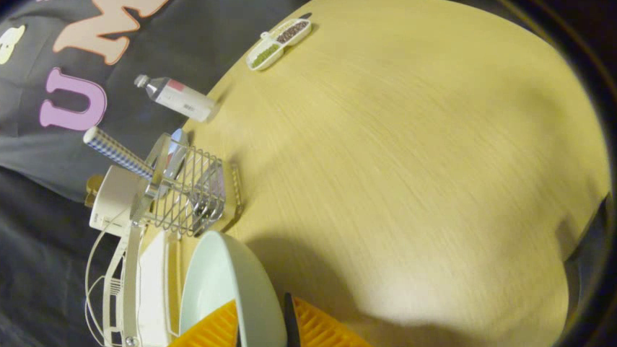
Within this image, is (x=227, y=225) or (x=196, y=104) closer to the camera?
(x=227, y=225)

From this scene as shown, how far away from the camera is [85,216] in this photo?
693 mm

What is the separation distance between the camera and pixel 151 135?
0.752 meters

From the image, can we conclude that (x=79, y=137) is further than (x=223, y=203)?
Yes

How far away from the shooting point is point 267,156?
0.802 feet

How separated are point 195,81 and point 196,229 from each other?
26.20 inches

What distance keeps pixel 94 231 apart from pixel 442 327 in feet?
3.919

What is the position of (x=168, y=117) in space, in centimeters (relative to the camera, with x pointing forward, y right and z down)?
(72.8, -49.0, -25.4)

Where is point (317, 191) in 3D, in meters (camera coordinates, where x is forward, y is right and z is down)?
(0.183, 0.007, 0.016)

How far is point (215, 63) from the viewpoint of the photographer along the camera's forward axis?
25.25 inches

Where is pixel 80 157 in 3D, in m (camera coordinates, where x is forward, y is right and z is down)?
(0.638, -0.926, -0.130)

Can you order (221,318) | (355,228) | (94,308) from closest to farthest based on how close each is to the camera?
1. (221,318)
2. (355,228)
3. (94,308)

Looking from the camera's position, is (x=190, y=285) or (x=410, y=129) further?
(x=190, y=285)

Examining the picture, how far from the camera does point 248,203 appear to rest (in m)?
0.228

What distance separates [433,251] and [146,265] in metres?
0.483

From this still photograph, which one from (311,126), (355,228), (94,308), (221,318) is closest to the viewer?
(221,318)

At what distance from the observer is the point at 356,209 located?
15.4 cm

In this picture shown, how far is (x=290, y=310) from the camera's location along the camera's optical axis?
106 mm

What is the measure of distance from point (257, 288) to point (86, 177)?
111.7 cm

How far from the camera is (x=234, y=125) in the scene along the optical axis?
0.341 metres

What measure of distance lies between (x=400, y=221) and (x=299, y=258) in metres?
0.079

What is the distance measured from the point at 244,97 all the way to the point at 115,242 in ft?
3.151

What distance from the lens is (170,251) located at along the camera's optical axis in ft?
0.946
